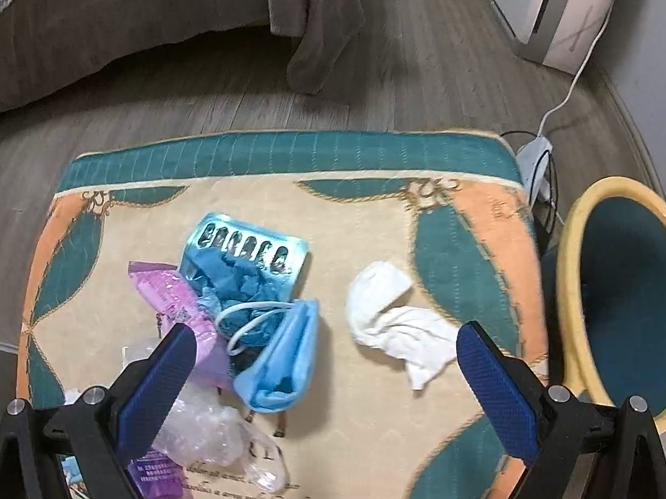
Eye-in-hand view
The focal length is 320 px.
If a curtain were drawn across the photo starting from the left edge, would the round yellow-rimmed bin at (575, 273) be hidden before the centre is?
No
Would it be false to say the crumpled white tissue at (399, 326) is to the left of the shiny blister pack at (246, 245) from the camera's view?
Yes
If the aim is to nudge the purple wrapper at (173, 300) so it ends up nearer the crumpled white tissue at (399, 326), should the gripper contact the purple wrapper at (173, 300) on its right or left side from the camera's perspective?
Left
